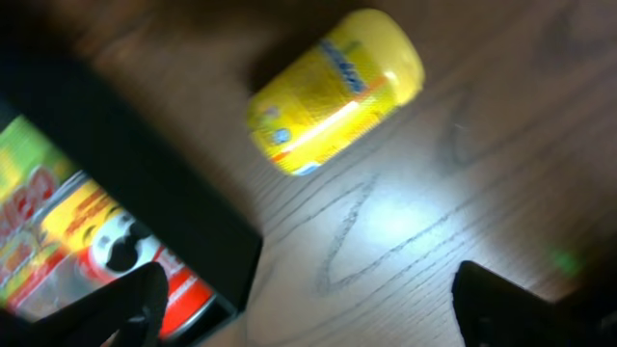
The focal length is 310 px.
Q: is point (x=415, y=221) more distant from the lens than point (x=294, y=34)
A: yes
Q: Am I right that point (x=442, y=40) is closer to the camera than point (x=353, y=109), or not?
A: no
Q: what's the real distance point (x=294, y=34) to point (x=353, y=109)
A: approx. 7.7 cm
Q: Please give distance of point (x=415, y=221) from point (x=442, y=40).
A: approx. 12.9 cm
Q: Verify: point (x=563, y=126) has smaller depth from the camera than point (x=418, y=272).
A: yes
